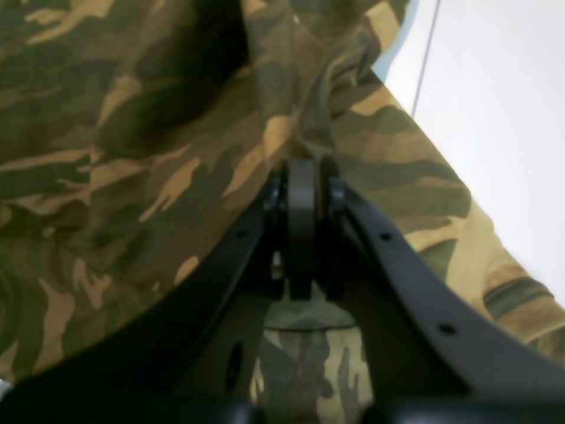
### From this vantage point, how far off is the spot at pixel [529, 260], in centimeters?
15.2 cm

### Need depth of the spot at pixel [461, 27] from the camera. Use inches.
5.7 in

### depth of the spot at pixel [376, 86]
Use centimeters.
15.1 cm

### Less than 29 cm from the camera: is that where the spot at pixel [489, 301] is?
Yes

